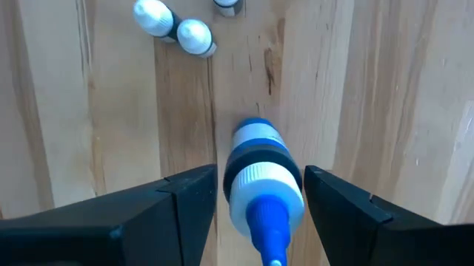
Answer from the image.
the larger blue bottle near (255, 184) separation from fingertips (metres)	0.030
